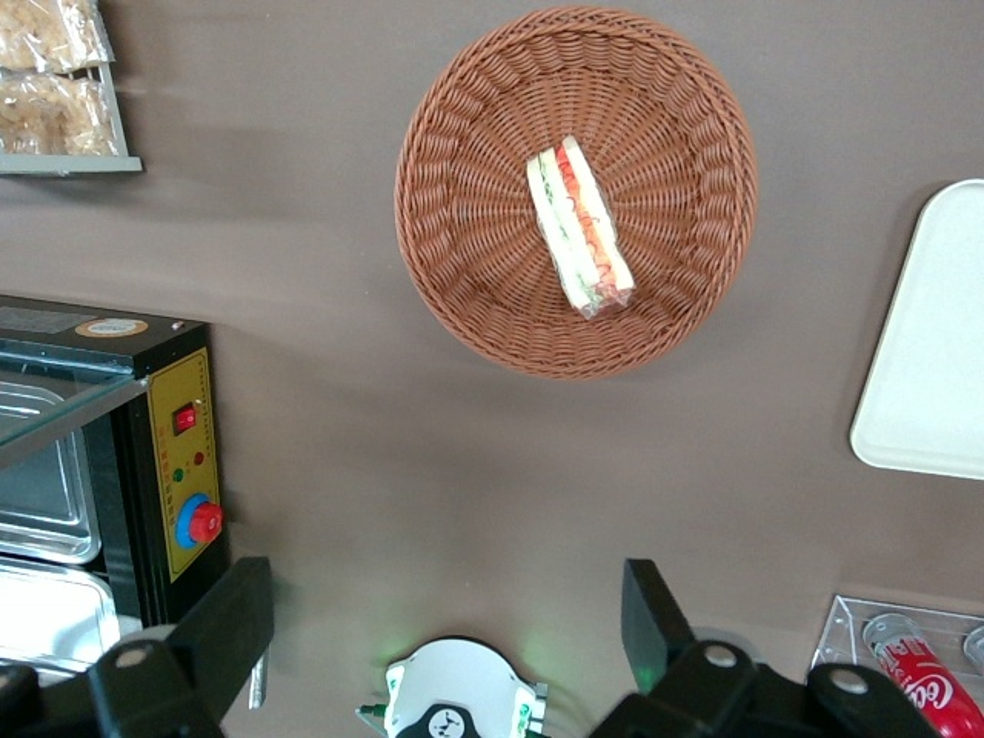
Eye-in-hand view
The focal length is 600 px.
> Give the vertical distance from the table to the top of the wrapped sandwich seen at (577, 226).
4.8 inches
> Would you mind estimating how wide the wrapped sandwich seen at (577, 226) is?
2.1 inches
